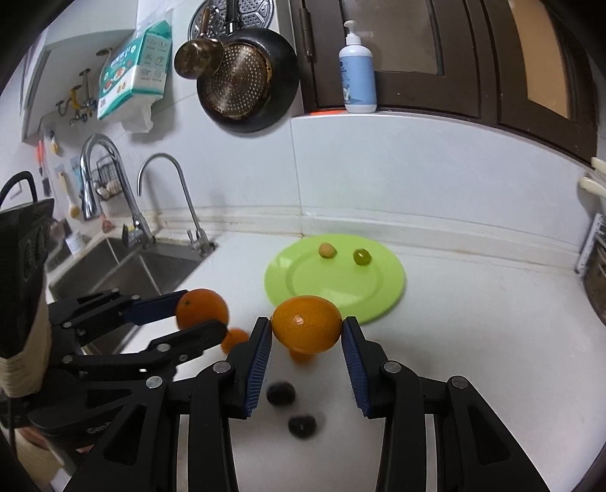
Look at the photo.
Prompt: how far apart the sink near x=125, y=264 and the plate near x=303, y=280
A) 28.7 cm B) 55.4 cm C) 107.0 cm
Response: B

Prompt: Tell me the distance from the camera to the plate near x=303, y=280.
A) 81.8 cm B) 37.4 cm
Response: B

Prompt: The sink near x=125, y=264: less than 28 cm from camera?
A) No B) Yes
Response: A

